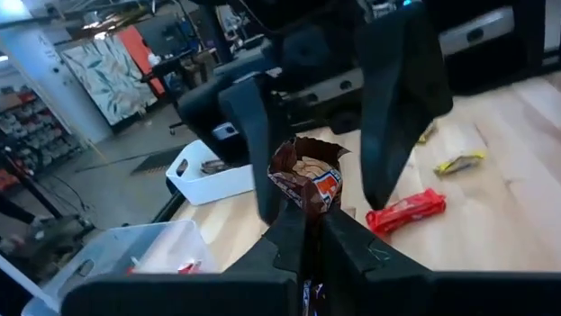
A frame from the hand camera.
The depth offset of point (365, 215) relative to the brown-wrapped candy at (306, 177) is 0.28 metres.
Looking through the camera, point (55, 21) is about 4.77 metres away.
Measured from the camera, point (9, 198) is 3.09 metres away.
Point (336, 251) sits 0.07 metres from the camera.
Of the two, point (79, 160) and point (175, 139), the farther is point (79, 160).
